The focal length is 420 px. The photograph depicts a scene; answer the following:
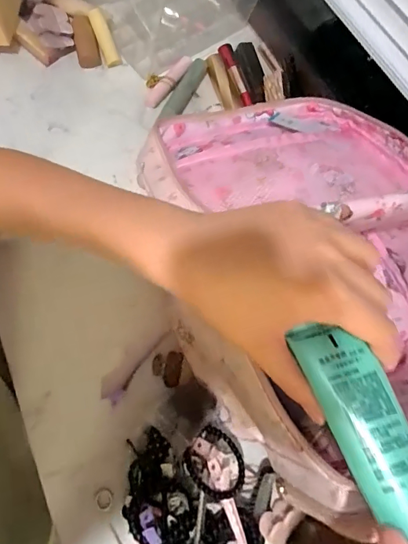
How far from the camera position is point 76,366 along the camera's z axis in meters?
0.379

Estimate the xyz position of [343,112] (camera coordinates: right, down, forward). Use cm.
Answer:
(14.1, -16.7, 43.2)

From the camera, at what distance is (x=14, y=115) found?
16.35 inches

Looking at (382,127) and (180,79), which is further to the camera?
(180,79)

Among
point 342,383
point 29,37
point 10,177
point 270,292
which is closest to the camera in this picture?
point 270,292

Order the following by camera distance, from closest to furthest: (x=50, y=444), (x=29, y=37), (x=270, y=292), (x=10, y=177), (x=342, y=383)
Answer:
(x=270, y=292), (x=342, y=383), (x=10, y=177), (x=50, y=444), (x=29, y=37)

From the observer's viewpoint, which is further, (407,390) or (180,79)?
(180,79)

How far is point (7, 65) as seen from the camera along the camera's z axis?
1.372 feet

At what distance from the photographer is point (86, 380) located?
14.83 inches

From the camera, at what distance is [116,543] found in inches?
14.03

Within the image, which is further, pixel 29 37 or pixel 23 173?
pixel 29 37

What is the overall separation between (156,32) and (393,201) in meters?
0.343

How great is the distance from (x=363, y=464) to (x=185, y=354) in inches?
7.03

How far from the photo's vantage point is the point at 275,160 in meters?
0.365

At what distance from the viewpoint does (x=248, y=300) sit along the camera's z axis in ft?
0.733

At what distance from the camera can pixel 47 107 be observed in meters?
0.421

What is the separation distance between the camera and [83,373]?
0.379 meters

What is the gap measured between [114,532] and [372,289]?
26.6 cm

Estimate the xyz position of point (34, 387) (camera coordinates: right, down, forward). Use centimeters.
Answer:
(-14.7, 9.5, 36.7)

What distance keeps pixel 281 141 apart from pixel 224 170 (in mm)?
63

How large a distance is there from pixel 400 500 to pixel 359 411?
0.117ft

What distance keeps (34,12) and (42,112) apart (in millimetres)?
126

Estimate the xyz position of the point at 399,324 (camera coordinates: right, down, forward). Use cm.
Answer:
(17.9, 4.0, 45.9)
